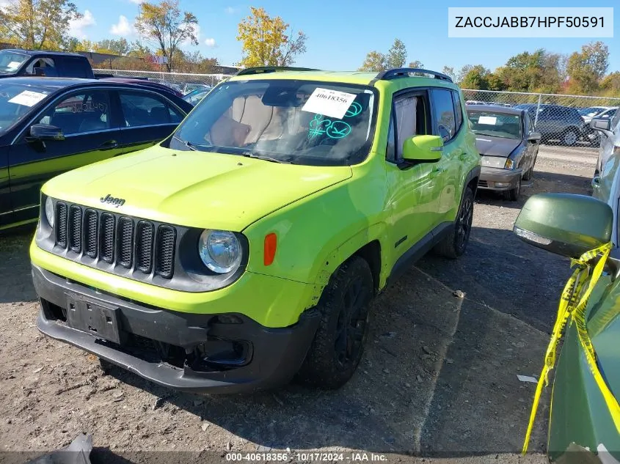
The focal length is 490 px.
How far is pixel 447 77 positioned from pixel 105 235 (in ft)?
12.8

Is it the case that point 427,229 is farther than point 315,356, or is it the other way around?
point 427,229

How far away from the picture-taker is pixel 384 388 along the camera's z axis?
3117 millimetres

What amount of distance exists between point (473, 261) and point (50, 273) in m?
4.47

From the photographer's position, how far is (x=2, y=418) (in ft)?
8.80

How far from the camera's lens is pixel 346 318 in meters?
2.92

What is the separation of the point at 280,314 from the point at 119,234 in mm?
908

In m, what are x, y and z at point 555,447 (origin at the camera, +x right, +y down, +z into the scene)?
(0.75, 0.66, 1.50)

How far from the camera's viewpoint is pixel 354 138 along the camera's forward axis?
3.24m

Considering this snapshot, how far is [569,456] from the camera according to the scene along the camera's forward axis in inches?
52.6

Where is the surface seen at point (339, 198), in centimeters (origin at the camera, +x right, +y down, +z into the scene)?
(16, -19, 273)

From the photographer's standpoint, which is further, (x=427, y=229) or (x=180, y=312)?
(x=427, y=229)

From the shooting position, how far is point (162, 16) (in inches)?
1866

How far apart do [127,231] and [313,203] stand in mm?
950

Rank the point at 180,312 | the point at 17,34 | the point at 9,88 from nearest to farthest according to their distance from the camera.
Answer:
the point at 180,312, the point at 9,88, the point at 17,34

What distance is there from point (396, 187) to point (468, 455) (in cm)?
168

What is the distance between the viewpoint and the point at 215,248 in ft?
7.63

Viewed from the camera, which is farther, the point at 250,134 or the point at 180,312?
the point at 250,134

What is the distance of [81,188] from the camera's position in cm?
270

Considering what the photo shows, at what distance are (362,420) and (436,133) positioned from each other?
2624 mm

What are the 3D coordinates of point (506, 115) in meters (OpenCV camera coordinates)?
(3.84, -2.28, 9.55)

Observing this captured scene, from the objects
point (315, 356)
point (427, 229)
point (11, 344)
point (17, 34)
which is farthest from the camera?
point (17, 34)

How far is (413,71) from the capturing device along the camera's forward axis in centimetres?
421
